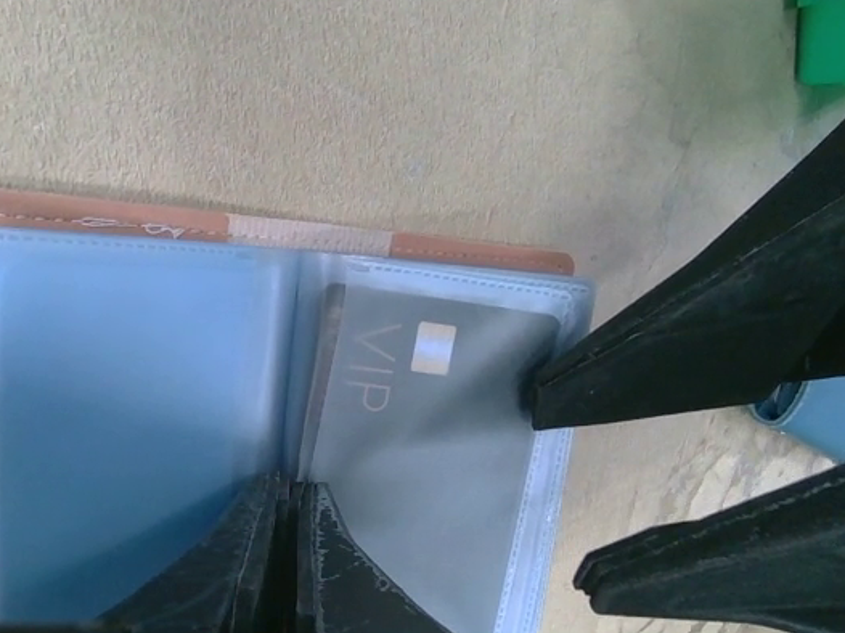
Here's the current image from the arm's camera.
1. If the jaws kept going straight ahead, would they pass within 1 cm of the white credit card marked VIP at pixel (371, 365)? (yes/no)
No.
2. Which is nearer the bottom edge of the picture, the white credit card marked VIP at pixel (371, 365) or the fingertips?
The fingertips.
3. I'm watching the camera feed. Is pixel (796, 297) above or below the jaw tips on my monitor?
Above.
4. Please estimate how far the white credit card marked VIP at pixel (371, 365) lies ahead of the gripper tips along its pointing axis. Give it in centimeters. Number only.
2
